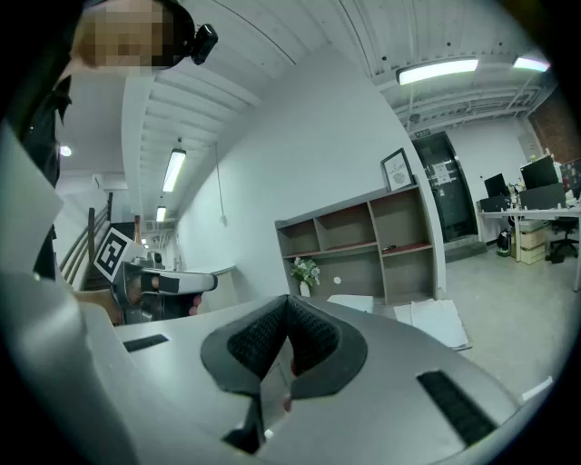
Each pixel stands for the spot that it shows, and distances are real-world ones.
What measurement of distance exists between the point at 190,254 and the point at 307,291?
10.695ft

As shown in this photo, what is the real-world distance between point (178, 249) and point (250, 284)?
4.16 meters

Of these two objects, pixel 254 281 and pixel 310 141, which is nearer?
pixel 310 141

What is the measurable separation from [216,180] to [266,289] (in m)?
1.63

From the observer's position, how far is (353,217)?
77.6cm

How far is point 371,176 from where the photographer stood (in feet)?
2.26

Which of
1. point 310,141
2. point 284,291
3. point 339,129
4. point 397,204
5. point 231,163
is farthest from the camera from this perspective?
point 231,163

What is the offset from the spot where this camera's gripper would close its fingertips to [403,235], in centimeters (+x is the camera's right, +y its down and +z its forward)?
(60.5, -2.2, 50.8)

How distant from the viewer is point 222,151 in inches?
65.09

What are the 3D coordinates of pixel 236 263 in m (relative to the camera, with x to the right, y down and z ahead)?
(-0.671, 0.412, 1.566)

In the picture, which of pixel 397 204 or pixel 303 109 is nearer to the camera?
pixel 397 204

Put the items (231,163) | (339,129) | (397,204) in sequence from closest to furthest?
1. (397,204)
2. (339,129)
3. (231,163)

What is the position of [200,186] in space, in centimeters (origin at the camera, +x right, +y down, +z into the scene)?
(-169.3, -79.9, 219.3)

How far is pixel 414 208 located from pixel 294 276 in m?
0.86

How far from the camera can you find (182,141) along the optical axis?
1.47 metres

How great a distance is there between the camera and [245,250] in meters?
1.43

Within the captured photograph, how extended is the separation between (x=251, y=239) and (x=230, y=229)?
431 millimetres

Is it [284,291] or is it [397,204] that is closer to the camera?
[397,204]

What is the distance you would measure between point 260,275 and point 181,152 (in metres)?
1.83

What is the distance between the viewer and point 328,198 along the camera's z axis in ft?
2.82

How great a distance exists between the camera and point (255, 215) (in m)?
1.29

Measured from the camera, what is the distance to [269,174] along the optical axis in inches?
45.34

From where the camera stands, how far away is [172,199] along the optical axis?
2926 millimetres

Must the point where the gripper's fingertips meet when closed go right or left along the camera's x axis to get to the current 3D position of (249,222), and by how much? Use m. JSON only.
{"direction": "left", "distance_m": 0.430}

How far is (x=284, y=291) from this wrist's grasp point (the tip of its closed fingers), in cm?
115.3

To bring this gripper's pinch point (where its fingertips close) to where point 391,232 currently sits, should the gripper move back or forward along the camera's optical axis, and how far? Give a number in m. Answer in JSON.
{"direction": "forward", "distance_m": 0.545}

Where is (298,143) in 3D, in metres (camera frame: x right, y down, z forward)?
(0.049, -0.661, 0.952)
